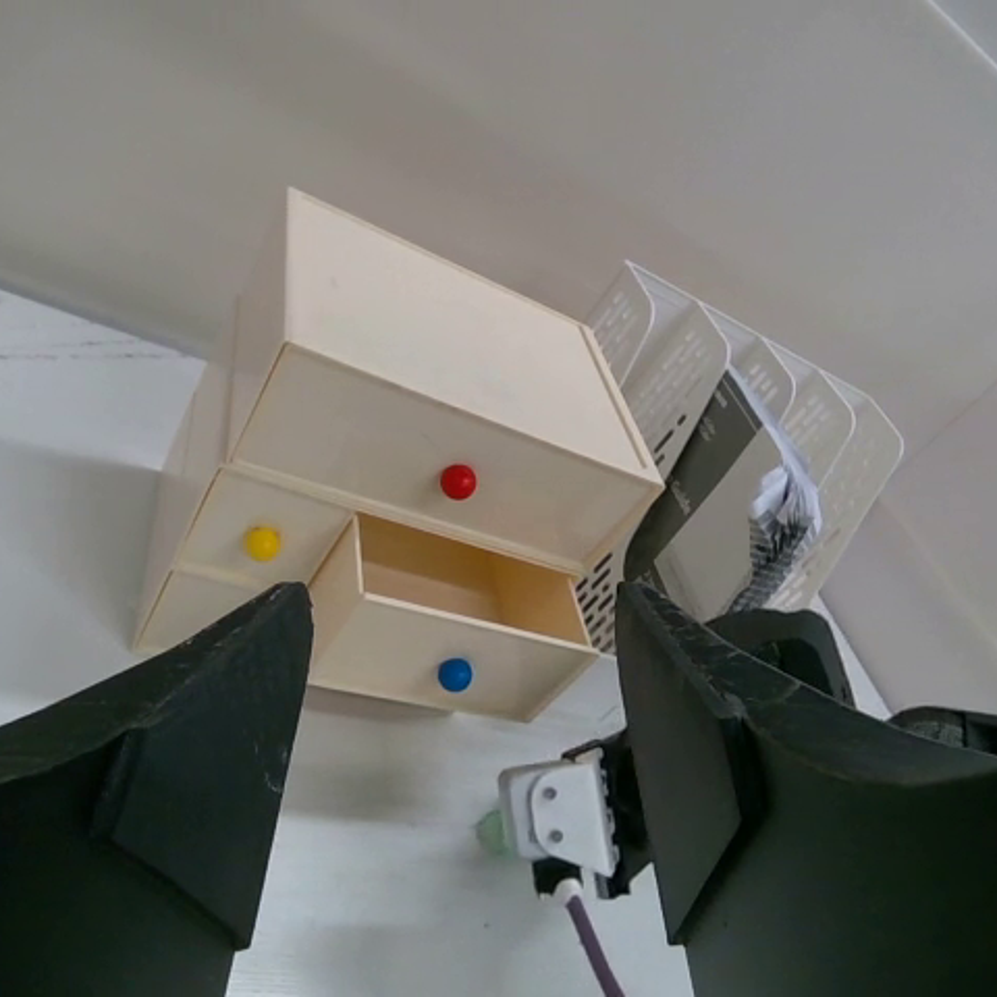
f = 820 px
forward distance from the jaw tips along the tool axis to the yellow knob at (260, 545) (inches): 7.0
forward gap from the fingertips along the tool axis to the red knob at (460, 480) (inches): 7.8
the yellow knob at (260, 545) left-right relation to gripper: left
